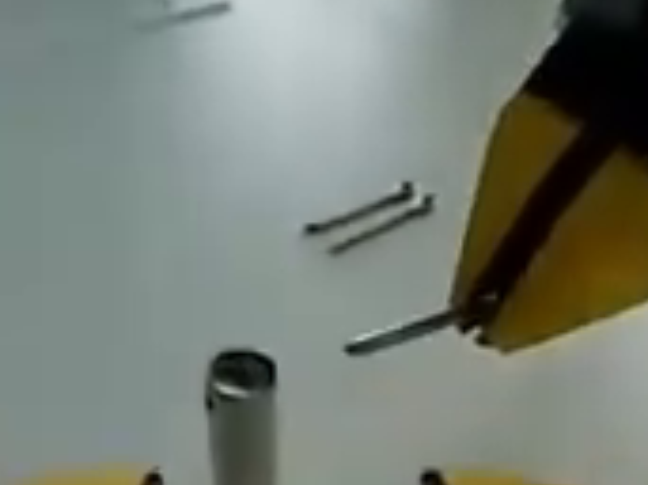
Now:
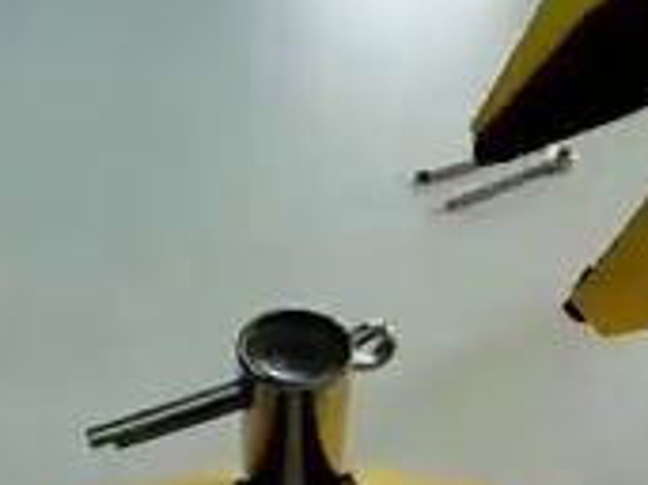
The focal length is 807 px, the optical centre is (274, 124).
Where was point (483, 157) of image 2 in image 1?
[365, 209]
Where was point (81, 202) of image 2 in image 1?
[38, 269]
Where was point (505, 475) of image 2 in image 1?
[392, 451]
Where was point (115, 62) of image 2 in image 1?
[47, 146]
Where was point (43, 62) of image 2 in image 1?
out of view
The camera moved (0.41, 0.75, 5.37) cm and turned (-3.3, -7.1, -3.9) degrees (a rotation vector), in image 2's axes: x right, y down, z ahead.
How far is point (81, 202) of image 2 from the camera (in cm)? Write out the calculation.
Match in image 1: (38, 269)
Lens distortion: too large to triangulate
Depth ≈ 22.4 cm
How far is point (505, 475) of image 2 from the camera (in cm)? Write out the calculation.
Match in image 1: (392, 451)
Lens distortion: too large to triangulate
Depth ≈ 14.5 cm
